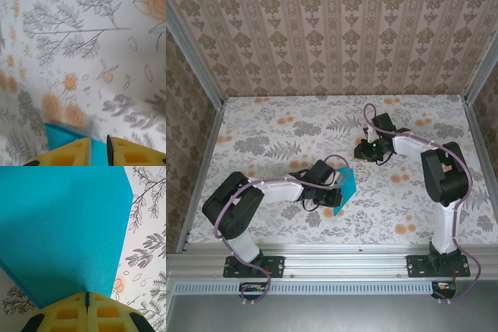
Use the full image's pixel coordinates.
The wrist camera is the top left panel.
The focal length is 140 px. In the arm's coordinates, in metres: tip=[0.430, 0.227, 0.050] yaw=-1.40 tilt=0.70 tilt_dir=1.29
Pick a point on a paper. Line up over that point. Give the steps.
Paper: pixel (58, 134)
Spot straight below the gripper: (125, 125)
Gap right in the image ≈ -0.087 m
Gap up in the image ≈ -0.032 m
Image right, in the arm's axes = (cos(yaw), sin(yaw)) = (cos(-1.40), sin(-1.40)) = (0.170, -0.985)
Image up, in the arm's axes = (-sin(yaw), cos(yaw)) = (0.985, 0.170)
Move = gap right · image right + gap up · image up = -0.087 · (0.170, -0.985) + (-0.032) · (0.985, 0.170) = (-0.046, 0.080) m
New position = tip + move = (0.430, 0.227) + (-0.046, 0.080) = (0.384, 0.307) m
Distance to move = √((-0.046)² + 0.080²) = 0.092 m
Lined up to begin with (within 0.02 m)? 0.092 ≥ 0.02, so no
